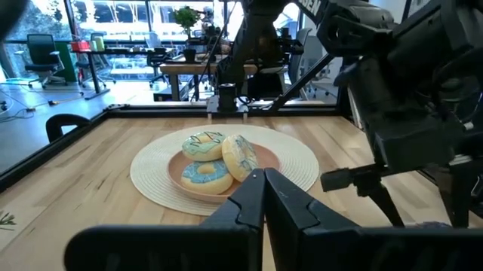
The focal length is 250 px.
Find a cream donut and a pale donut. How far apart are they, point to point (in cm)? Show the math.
Cream donut: pixel (237, 147), depth: about 37.4 cm
Pale donut: pixel (207, 179), depth: about 36.5 cm
Gap in the image plane: about 6.5 cm
Depth gap = 37.4 - 36.5 = 0.9 cm
Total distance = sqrt(gap in the image plane^2 + depth gap^2) = sqrt(6.5^2 + 0.9^2) = 6.6 cm
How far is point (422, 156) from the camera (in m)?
0.20
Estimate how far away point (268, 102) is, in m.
0.83
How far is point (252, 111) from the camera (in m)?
0.77
